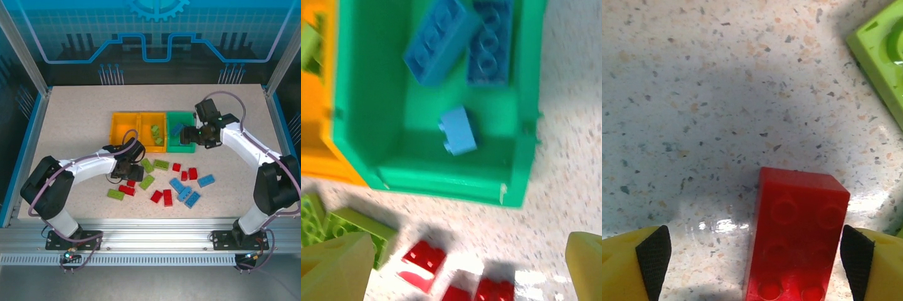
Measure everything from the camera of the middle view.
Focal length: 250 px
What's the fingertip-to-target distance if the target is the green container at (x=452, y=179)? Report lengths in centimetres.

It's 8.1 centimetres.

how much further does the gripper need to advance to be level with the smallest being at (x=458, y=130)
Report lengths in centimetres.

Looks like 10.0 centimetres.

